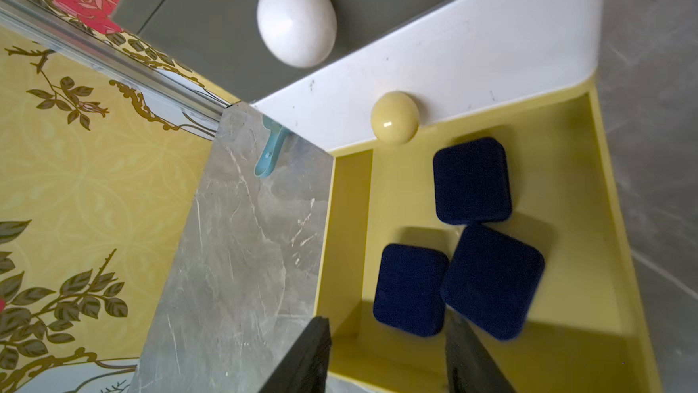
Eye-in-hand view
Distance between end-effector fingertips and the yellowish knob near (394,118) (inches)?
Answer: 3.8 in.
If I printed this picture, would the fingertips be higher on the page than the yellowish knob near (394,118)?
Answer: No.
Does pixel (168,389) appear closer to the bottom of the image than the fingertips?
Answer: Yes.
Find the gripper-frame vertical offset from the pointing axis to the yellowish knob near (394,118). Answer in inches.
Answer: 2.0 in up.
